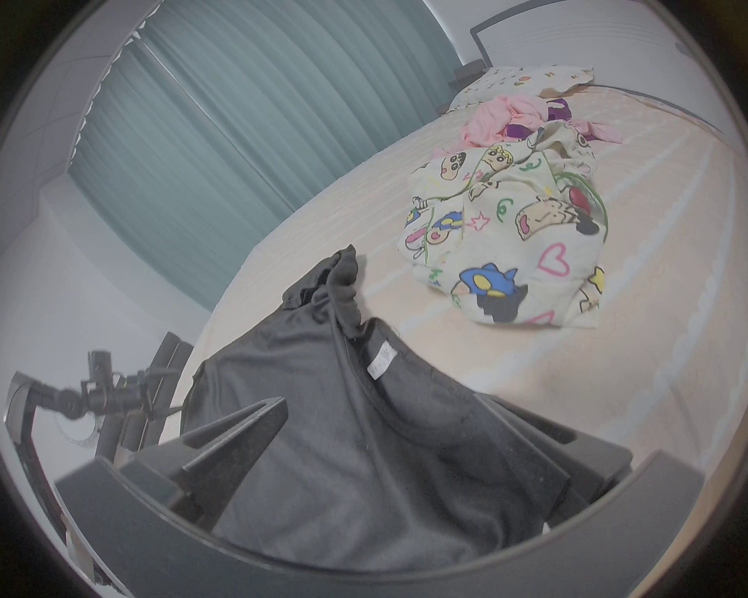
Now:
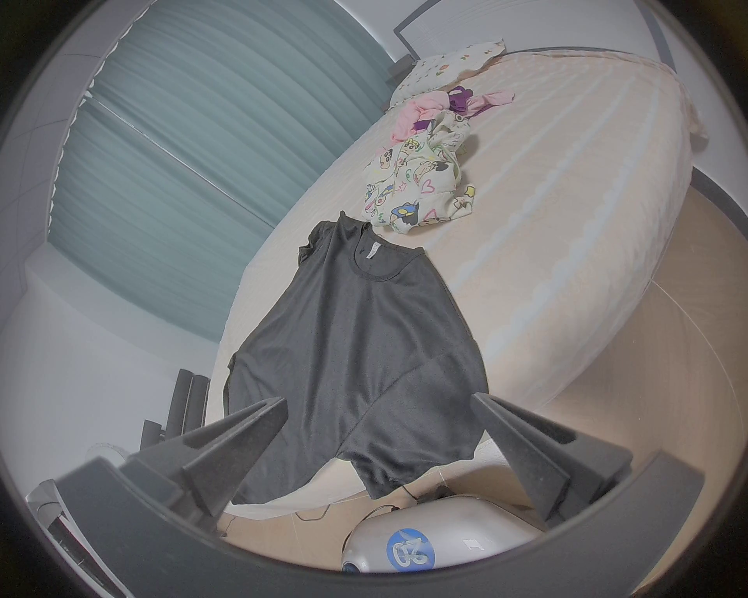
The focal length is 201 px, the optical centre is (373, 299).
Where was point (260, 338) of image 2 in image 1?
[229, 363]
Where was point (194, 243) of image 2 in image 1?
[209, 208]
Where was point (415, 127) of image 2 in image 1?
[504, 132]
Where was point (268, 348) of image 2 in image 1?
[232, 386]
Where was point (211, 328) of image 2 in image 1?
[209, 296]
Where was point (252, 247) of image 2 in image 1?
[267, 225]
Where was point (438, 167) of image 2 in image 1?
[581, 224]
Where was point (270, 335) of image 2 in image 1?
[238, 368]
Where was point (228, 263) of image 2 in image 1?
[239, 236]
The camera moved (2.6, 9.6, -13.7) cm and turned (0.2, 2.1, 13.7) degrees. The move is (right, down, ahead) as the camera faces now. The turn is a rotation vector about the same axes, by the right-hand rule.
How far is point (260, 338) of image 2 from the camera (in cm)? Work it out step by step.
Same point in image 1: (229, 363)
Lens distortion: too large to triangulate
Depth ≈ 46.5 cm
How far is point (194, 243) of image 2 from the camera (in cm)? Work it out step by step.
Same point in image 1: (209, 208)
Lens distortion: too large to triangulate
Depth ≈ 139.4 cm
